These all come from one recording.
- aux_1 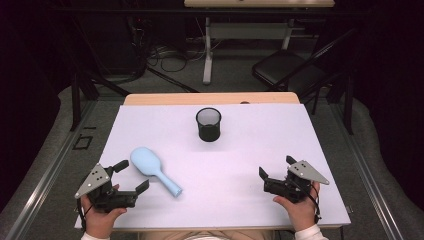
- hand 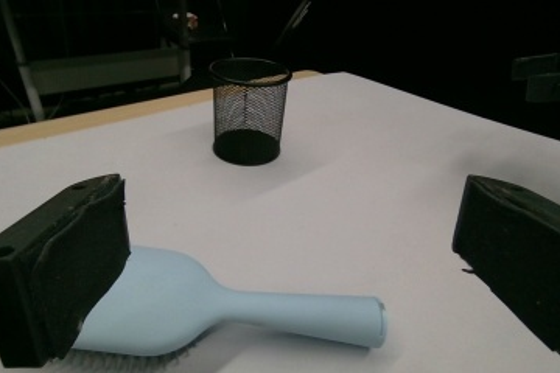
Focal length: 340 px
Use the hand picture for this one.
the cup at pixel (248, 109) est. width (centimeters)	8
